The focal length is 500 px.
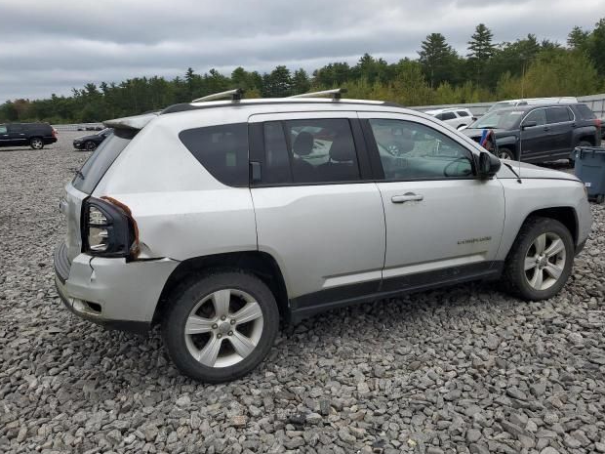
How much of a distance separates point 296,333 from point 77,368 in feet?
5.35

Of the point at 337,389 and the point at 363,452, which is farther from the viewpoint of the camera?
the point at 337,389

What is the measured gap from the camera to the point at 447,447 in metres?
2.65

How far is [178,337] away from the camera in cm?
306

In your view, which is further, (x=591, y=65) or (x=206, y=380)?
(x=591, y=65)

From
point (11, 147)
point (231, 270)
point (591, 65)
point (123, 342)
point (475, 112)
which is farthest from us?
point (591, 65)

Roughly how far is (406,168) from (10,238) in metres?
6.63

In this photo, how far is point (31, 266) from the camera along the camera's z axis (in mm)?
6074

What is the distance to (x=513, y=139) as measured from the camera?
475 inches

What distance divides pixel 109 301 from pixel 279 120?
5.23ft

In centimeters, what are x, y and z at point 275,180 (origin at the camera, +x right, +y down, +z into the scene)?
(-18, -31, 327)

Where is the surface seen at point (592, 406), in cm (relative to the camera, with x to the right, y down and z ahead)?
(171, 106, 292)

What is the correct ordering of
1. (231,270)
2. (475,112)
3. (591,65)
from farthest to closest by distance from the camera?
(591,65) → (475,112) → (231,270)

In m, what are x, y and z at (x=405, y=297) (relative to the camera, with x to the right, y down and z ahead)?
(0.95, 0.65, 4.57)

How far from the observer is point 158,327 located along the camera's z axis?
13.5ft

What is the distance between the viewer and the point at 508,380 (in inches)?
127

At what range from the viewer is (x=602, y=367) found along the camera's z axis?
10.9 feet

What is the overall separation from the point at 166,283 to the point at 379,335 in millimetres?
1762

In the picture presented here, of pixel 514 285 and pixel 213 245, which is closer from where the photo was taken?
pixel 213 245

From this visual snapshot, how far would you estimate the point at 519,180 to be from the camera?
4141 mm

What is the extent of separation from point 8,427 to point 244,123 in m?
2.34

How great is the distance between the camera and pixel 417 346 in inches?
147

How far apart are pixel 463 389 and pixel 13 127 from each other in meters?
31.7
